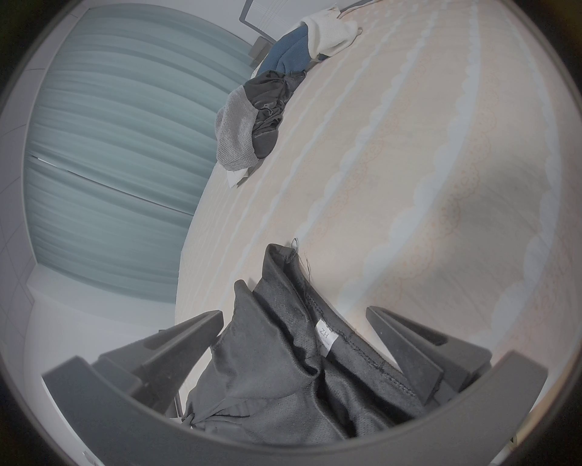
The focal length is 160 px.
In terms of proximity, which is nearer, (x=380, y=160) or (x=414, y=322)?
(x=414, y=322)

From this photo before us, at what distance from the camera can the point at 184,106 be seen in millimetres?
913

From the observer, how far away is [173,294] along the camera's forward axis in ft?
6.246

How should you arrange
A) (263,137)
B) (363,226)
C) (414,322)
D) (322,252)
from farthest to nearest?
(263,137) > (322,252) > (363,226) > (414,322)

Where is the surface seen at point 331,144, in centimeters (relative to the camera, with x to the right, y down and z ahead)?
(4.5, -9.7, 15.6)

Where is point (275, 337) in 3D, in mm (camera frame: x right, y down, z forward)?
(-13, 89, 121)

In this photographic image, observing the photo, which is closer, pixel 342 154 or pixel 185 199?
pixel 342 154

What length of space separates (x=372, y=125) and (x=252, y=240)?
0.205 m

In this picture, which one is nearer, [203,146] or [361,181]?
[361,181]

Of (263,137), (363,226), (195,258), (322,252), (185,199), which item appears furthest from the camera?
(185,199)

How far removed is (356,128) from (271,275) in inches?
6.66

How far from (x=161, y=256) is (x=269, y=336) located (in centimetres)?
207.4

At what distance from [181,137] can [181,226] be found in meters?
0.887

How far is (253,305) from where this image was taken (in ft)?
0.507

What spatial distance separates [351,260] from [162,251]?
6.834ft

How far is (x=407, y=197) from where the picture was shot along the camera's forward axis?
88mm

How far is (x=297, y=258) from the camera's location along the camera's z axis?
150 millimetres

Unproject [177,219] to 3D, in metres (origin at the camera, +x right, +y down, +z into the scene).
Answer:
(-1.179, -0.143, 1.420)

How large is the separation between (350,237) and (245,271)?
0.163 meters

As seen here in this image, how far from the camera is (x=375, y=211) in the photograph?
0.341 feet

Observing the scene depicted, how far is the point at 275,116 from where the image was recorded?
11.48 inches

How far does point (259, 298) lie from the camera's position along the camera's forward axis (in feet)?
0.516

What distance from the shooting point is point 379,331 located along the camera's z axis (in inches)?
2.78
